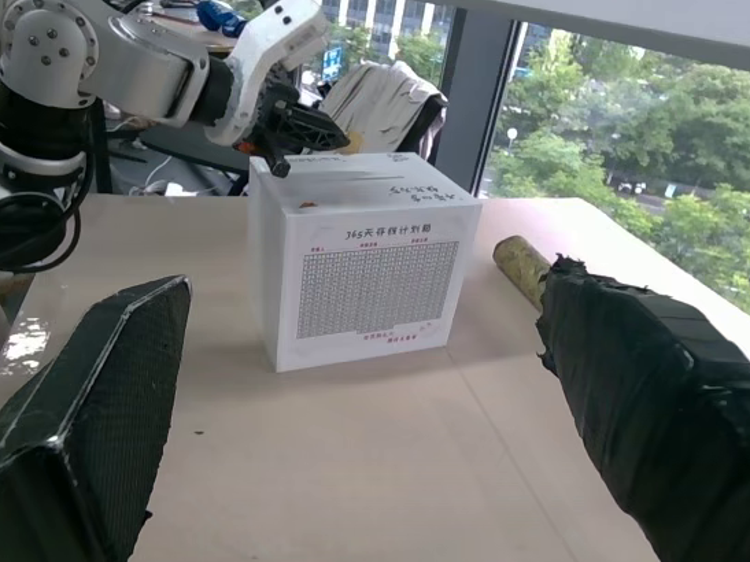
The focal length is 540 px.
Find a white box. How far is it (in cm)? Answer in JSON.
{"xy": [362, 239], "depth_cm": 40.6}
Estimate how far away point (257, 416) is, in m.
0.399
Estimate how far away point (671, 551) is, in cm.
6.8
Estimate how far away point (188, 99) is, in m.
0.348
